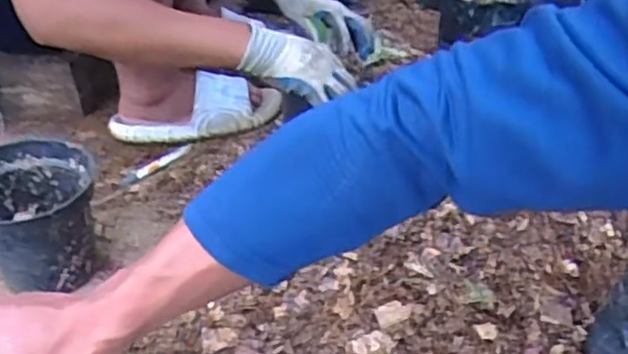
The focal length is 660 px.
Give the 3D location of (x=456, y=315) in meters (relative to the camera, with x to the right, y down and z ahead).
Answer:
(0.144, 0.139, 0.656)

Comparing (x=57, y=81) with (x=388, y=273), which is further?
(x=57, y=81)

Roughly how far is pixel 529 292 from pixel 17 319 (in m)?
0.474

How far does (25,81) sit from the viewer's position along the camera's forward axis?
122.9 cm

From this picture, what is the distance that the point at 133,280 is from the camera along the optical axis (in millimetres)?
434

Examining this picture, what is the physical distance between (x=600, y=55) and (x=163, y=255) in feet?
0.926

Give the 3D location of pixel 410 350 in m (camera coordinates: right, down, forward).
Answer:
(0.094, 0.169, 0.633)

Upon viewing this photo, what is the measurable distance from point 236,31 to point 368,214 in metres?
0.562

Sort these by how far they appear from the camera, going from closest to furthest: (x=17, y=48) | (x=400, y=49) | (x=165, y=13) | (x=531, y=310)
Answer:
(x=531, y=310) → (x=165, y=13) → (x=17, y=48) → (x=400, y=49)

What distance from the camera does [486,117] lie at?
1.070 ft

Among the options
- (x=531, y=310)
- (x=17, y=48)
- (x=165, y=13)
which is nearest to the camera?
(x=531, y=310)

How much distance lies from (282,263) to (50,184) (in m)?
0.557

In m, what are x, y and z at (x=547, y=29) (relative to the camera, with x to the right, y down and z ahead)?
(0.113, -0.071, 0.317)

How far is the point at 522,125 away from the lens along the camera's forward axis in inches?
12.35

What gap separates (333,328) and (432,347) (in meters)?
0.105

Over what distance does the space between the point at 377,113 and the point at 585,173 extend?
12.1 cm

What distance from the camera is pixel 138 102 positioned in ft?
3.718

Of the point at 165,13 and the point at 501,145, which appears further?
the point at 165,13

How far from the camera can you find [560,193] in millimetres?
317

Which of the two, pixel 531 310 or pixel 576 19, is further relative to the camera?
pixel 531 310

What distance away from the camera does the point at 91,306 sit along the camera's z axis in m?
0.438

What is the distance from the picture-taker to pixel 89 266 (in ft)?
2.760

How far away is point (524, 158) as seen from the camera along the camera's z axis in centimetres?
31.8
